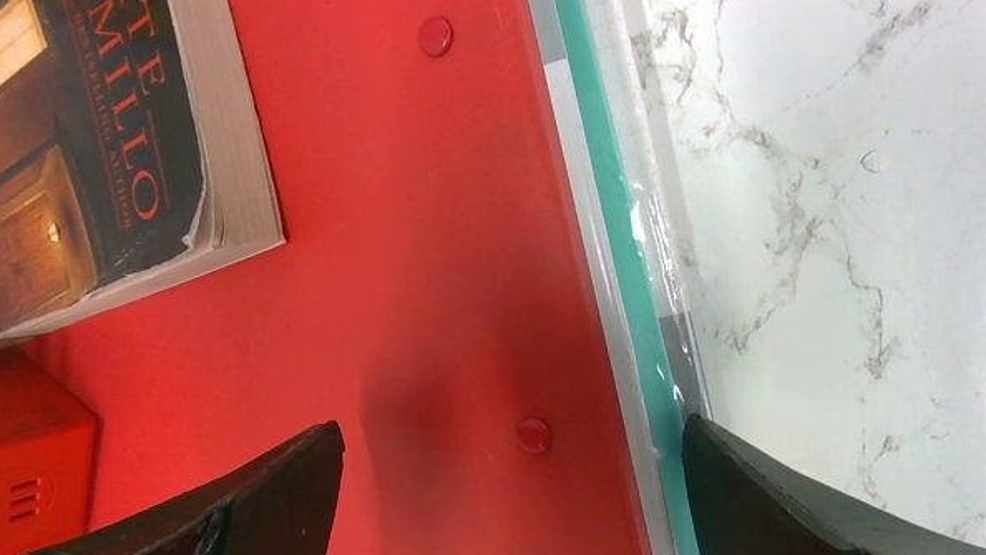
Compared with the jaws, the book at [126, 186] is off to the left.
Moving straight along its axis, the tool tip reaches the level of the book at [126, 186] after 2in.
